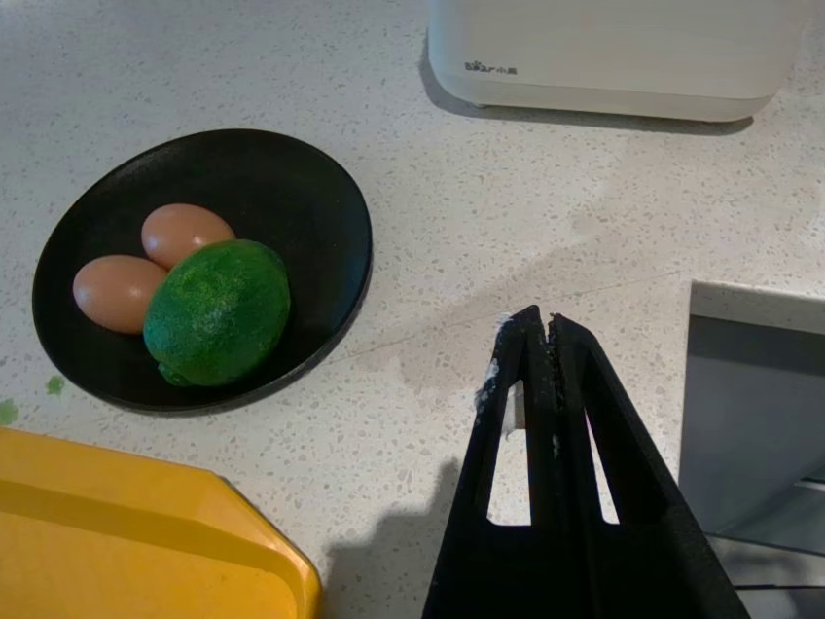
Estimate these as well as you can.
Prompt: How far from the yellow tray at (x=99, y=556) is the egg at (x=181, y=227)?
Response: ~184 millimeters

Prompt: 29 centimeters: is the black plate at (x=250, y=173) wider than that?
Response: nope

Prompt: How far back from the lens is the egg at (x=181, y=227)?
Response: ~363 millimeters

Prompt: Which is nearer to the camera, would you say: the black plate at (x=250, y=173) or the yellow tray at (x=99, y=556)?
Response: the yellow tray

